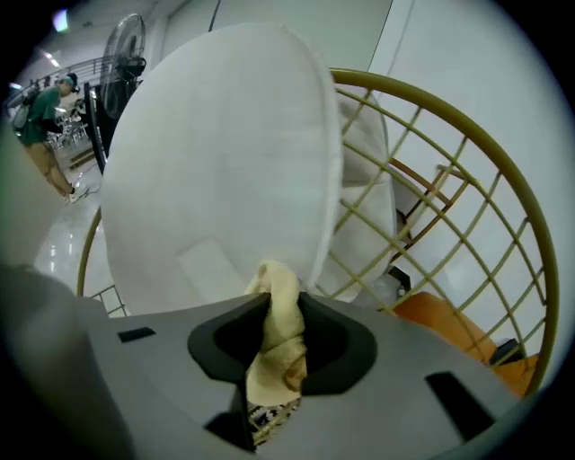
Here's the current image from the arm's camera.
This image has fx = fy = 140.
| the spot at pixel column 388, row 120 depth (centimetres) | 48.8 |
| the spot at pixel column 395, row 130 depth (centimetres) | 49.7 |
